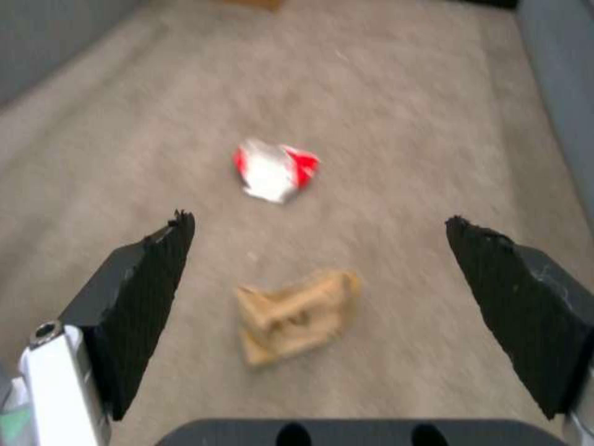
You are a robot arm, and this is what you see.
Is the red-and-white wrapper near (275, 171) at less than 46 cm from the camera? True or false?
false

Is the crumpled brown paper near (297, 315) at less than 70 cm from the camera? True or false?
true

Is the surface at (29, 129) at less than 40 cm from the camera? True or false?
false

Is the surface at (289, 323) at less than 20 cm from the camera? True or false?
false

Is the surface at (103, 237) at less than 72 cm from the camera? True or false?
true

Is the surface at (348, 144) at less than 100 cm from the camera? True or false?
true

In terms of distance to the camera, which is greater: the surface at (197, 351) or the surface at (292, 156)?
the surface at (292, 156)

